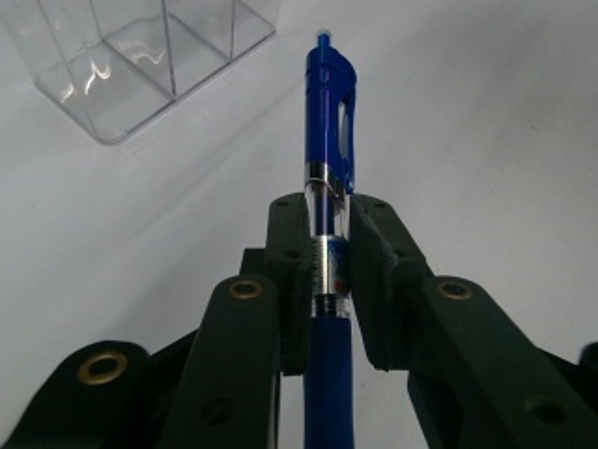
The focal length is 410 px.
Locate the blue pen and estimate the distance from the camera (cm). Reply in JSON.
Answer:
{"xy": [329, 176], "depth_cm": 10.2}

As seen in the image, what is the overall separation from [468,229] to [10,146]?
226 mm

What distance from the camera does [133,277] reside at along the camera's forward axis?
17.2 cm

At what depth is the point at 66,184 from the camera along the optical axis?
0.18m

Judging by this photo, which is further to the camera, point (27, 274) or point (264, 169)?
point (264, 169)

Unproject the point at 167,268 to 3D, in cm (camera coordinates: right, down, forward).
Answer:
(-5.7, 1.9, 17.6)

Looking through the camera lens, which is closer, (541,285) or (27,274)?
(27,274)

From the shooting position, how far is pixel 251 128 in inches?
8.42

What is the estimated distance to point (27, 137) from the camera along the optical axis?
0.19m

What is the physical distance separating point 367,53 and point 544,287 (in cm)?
16.9

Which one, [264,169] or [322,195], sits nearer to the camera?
[322,195]

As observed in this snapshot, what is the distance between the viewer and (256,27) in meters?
0.23

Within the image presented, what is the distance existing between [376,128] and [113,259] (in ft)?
0.50

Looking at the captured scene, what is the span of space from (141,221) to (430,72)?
7.73 inches

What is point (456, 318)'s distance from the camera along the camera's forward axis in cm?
6.6

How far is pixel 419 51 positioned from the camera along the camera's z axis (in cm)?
26.3

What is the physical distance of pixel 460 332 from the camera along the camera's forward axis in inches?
2.48

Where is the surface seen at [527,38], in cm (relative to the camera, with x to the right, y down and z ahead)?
(16.6, -13.5, 29.1)
